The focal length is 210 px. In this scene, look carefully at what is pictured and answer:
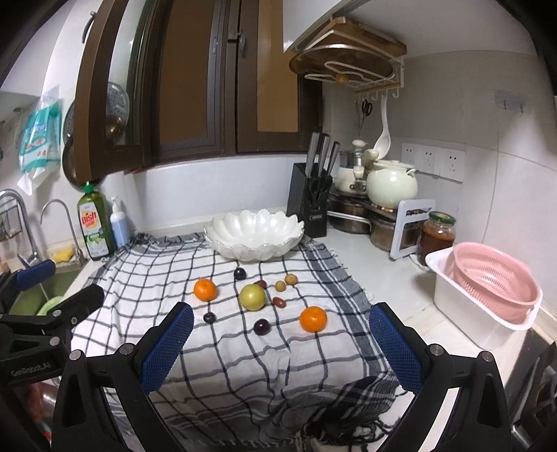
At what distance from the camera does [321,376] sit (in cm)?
24.4

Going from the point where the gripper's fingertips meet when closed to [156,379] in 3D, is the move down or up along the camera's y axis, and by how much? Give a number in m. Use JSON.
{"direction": "down", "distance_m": 0.023}

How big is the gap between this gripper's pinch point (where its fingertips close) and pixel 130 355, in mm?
93

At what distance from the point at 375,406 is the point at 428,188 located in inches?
24.57

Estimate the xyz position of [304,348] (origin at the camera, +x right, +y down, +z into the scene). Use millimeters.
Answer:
(34, 164, 291)

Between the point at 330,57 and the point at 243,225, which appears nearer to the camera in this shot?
the point at 330,57

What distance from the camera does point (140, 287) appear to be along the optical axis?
419 mm

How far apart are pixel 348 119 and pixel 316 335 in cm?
78.4

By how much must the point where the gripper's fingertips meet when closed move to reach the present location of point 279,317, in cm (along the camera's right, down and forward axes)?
(-0.5, 10.1, 22.9)

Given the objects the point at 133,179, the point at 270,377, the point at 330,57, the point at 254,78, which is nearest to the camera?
the point at 270,377

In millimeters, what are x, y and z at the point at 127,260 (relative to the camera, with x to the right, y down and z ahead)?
(-473, 65, 530)

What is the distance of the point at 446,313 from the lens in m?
0.314

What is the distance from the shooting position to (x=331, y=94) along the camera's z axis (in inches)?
27.05

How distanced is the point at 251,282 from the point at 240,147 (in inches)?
20.29

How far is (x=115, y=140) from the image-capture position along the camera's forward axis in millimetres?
468

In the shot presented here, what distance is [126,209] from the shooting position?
1.972 feet

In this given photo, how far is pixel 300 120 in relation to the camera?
2.495 ft

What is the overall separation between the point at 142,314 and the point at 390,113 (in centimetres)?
94.9

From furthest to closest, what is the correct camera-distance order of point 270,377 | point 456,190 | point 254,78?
point 254,78, point 456,190, point 270,377

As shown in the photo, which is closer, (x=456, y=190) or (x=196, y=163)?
(x=456, y=190)

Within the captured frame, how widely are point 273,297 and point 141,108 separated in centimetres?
68.3

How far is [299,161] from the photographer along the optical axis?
75.8 centimetres

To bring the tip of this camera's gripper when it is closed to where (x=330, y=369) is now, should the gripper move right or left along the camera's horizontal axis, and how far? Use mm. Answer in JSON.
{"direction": "right", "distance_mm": 66}

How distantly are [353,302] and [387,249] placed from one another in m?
0.274

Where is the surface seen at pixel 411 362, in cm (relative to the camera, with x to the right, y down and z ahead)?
(5.2, 5.0, 6.4)

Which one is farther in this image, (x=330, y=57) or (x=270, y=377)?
(x=330, y=57)

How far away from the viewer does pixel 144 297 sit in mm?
387
